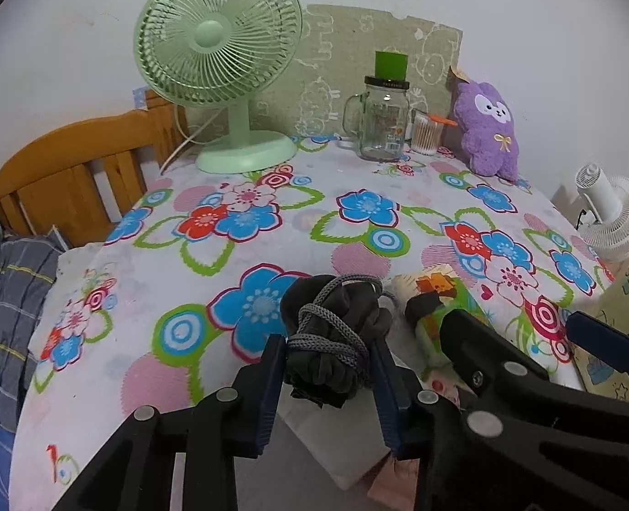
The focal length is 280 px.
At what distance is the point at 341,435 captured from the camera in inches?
5.37

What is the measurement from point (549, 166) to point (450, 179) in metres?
0.49

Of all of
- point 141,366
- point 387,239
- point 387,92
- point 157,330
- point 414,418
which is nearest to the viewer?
point 414,418

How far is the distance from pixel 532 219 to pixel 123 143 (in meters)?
0.79

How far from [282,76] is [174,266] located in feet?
1.39

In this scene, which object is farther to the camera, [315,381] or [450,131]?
[450,131]

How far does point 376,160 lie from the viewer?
43.7 cm

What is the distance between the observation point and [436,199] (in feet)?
1.15

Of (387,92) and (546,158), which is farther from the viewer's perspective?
(546,158)

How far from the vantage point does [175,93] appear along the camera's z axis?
290 mm

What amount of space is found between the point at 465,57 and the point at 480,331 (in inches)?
24.26

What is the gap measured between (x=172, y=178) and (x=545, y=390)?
47.8cm

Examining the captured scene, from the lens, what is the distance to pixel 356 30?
0.40 metres

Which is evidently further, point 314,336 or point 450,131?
point 450,131

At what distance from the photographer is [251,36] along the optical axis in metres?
0.25

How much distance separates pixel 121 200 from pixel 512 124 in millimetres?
895

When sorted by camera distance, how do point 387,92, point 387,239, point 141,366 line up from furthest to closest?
point 387,92
point 387,239
point 141,366

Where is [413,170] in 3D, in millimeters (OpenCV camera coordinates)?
(158, -138, 421)

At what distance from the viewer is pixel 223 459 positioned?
4.9cm

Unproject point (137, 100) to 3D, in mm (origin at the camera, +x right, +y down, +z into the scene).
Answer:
(-382, -338, 446)

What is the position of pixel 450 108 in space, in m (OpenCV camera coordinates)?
(0.289, -0.323, 0.495)

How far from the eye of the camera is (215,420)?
6.2 cm

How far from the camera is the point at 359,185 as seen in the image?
14.46 inches
